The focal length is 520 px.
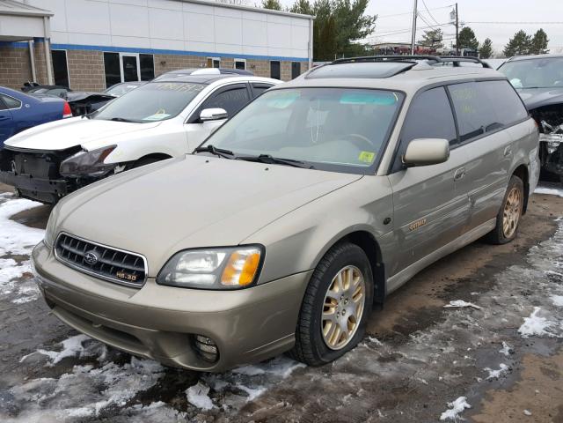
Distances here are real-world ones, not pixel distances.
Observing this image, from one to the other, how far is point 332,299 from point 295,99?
68.7 inches

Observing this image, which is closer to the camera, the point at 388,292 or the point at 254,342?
the point at 254,342

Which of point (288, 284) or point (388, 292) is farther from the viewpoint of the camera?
point (388, 292)

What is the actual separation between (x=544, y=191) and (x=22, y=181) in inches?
267

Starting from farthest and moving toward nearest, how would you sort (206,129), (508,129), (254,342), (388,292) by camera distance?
(206,129) > (508,129) > (388,292) > (254,342)

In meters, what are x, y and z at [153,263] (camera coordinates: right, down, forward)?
(-0.62, 0.25, 2.53)

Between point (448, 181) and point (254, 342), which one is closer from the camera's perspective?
point (254, 342)

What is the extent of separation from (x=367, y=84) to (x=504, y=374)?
2.12m

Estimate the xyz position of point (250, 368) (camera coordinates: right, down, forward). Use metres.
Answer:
(-0.18, 0.90, 3.02)

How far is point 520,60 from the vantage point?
30.4 feet

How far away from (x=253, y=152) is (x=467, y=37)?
82513 mm

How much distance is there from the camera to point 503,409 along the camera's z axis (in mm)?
2672

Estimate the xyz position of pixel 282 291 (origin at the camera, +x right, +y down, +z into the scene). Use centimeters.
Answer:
(1, 39, 260)

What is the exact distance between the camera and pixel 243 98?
680 cm

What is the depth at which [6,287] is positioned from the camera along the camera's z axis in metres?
4.19

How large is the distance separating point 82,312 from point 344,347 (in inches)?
59.0

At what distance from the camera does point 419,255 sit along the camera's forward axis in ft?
12.1

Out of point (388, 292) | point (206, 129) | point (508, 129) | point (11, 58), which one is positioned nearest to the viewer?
point (388, 292)

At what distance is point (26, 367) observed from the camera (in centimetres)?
306

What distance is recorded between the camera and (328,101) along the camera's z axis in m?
3.84

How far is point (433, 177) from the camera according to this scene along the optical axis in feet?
12.0

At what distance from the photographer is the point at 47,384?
2877 millimetres

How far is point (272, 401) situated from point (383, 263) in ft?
3.65
